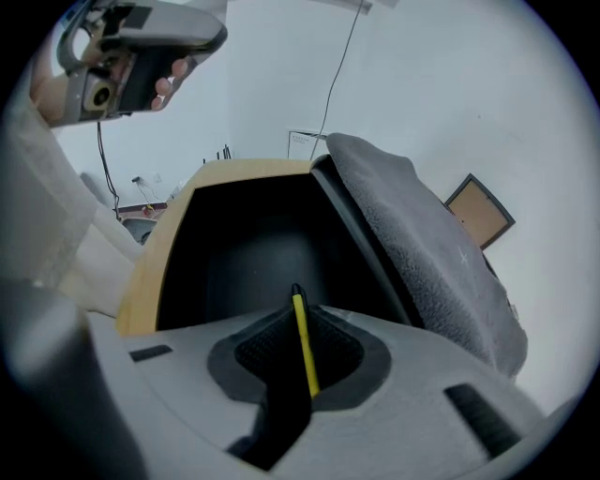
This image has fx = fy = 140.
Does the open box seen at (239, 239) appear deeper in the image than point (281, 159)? no
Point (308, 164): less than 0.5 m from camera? yes
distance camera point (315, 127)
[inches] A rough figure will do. 27
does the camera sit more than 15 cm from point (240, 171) yes
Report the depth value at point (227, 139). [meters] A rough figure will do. 0.76
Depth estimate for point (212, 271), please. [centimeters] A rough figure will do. 13
